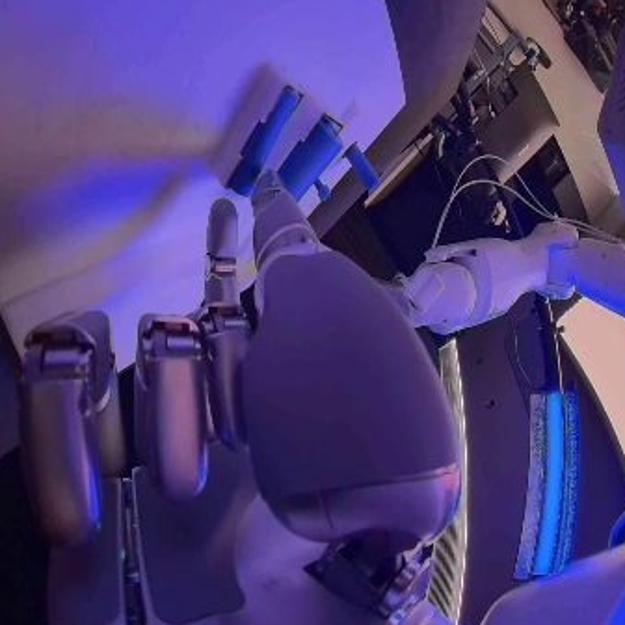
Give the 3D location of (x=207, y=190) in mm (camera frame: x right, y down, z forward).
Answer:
(-58, -56, 127)

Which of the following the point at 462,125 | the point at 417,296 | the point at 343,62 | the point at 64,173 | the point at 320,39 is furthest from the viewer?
the point at 462,125

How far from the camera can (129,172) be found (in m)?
0.073

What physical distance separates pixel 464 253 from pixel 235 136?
37.7 centimetres

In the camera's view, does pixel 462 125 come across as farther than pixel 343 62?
Yes

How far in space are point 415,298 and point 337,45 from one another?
0.270 m

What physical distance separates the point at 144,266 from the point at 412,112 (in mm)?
430

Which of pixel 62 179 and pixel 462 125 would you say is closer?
pixel 62 179

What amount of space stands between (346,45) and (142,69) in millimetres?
112

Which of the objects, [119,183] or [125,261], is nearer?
[119,183]

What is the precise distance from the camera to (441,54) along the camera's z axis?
0.771 ft

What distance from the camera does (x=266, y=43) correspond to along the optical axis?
0.075 metres

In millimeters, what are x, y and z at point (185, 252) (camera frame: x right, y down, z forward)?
(-90, -34, 161)

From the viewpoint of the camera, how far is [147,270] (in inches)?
5.45

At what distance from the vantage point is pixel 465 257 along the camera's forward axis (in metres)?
0.359

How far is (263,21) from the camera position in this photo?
0.215 feet

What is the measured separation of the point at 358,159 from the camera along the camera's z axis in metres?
0.232

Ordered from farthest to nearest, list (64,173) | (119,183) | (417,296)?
1. (417,296)
2. (119,183)
3. (64,173)

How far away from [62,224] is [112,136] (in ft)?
0.117

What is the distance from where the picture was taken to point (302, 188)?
0.144 m

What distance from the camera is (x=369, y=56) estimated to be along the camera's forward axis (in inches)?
5.28

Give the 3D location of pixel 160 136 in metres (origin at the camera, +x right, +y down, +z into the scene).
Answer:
(-0.055, -0.054, 0.073)

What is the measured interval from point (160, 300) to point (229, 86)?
0.531ft
